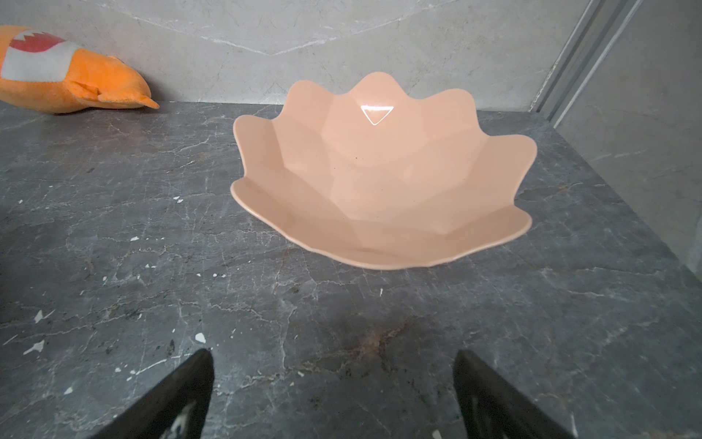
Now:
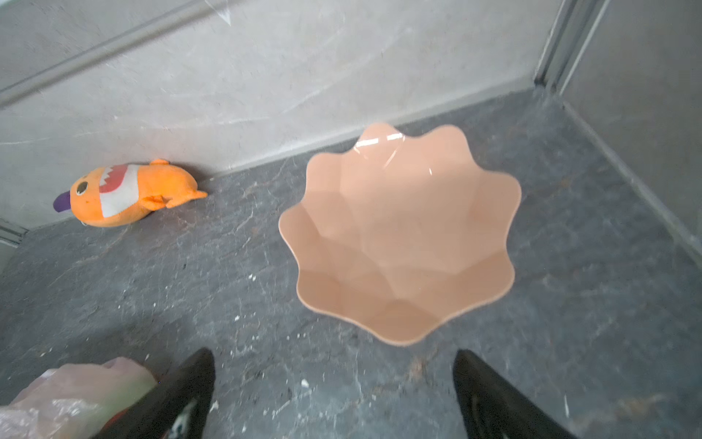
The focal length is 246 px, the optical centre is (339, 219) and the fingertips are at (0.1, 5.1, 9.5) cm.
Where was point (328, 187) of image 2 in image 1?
[309, 123]
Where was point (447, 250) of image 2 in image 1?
[435, 212]
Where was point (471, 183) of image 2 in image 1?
[474, 147]
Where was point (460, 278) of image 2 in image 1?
[450, 236]
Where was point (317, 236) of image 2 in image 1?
[280, 164]
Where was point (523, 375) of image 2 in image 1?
[517, 376]
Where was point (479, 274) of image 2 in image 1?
[477, 228]
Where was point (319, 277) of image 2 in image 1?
[271, 201]
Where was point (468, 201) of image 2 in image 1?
[468, 165]
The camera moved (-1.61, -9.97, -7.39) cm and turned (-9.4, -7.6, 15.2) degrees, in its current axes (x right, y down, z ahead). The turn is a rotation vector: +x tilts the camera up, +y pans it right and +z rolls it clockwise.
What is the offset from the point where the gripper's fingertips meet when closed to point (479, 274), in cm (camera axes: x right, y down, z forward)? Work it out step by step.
In image 1: (477, 228)
Lens distortion: small
Corrected for the turn = (477, 228) rotated by (9.4, 7.6, -15.2) degrees = (518, 141)
Disparity in y = 141 - 274 = -133 px
Pixels from centre = 141 - 219 = -78 px
Depth = (focal length · move down - pixels from centre · move ahead) / disparity = (246 · (-9.97) - (-78) · (-7.39)) / (-133) = (-2452.62 - 576.42) / (-133) = -3029.04 / (-133) = 22.8 cm
Right of the camera ≈ 13.0 cm
Down from the camera ≈ 4.7 cm
Offset = (right, down, depth) - fingertips = (13.0, 4.7, 22.8) - (0.1, 5.1, 9.5) = (12.9, -0.4, 13.3) cm
Would the fingertips close on that exact spot? no
